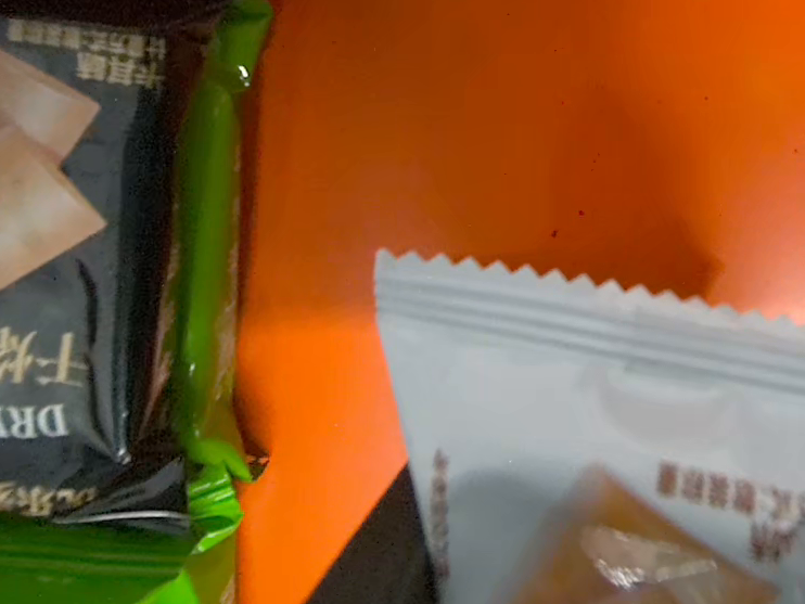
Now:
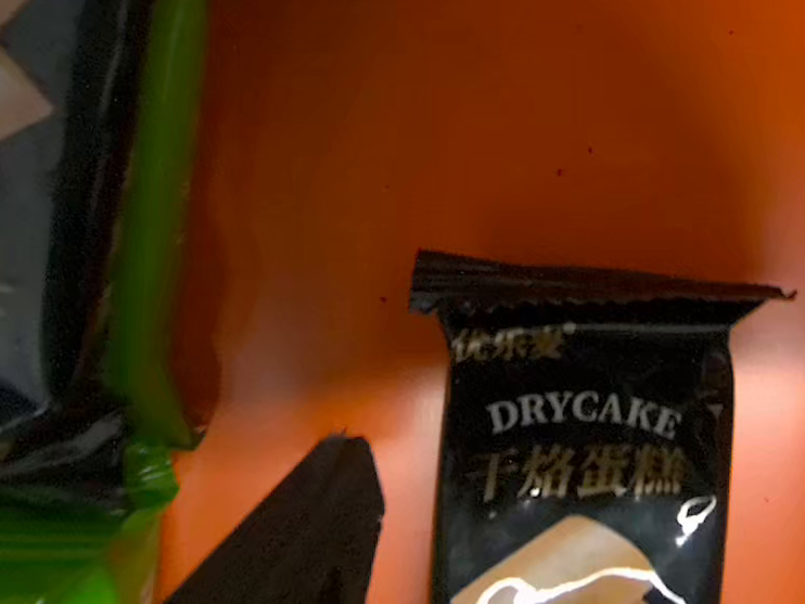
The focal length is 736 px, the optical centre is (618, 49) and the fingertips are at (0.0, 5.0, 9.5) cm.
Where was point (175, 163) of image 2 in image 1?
[219, 245]
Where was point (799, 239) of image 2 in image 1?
[787, 276]
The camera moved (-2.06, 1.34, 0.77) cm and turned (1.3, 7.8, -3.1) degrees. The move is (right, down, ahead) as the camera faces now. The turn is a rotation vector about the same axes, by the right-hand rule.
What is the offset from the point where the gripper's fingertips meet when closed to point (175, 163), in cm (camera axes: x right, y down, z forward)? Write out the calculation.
Match in image 1: (219, 245)
Lens distortion: small
With the camera's turn undone = (219, 245) rotated by (-1.3, -7.8, 3.1) degrees = (63, 255)
Parallax in x = 63 − 175 = -112 px
Pixels from centre = 63 − 618 = -555 px
Depth = (focal length × move right − pixels from centre × move ahead) / parallax = (736 × (-2.06) − (-555) × 0.77) / (-112) = (-1516.16 − (-427.35)) / (-112) = -1088.81 / (-112) = 9.7 cm
Right of the camera = (x − centre x) × depth / focal length = (175 − 618) × 9.7 / 736 = -5.8 cm
Down from the camera = (y − centre y) × depth / focal length = (163 − 49) × 9.7 / 736 = 1.5 cm
From the fingertips = (right, down, depth) − fingertips = (-5.8, 1.5, 9.7) − (0.0, 5.0, 9.5) = (-5.8, -3.5, 0.2) cm
Between the fingers? no
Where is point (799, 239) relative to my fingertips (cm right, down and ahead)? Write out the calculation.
Match in image 1: (787, 276)
Lens distortion: small
With the camera's turn undone = (787, 276) rotated by (-1.3, -7.8, 3.1) degrees = (672, 296)
Parallax in x = 672 − 799 = -127 px
Pixels from centre = 672 − 618 = 54 px
Depth = (focal length × move right − pixels from centre × move ahead) / parallax = (736 × (-2.06) − 54 × 0.77) / (-127) = (-1516.16 − 41.58) / (-127) = -1557.74 / (-127) = 12.3 cm
Right of the camera ≈ 3.0 cm
Down from the camera ≈ 3.0 cm
From the fingertips = (right, down, depth) − fingertips = (3.0, 3.0, 12.3) − (0.0, 5.0, 9.5) = (3.0, -2.0, 2.8) cm
Between the fingers? no
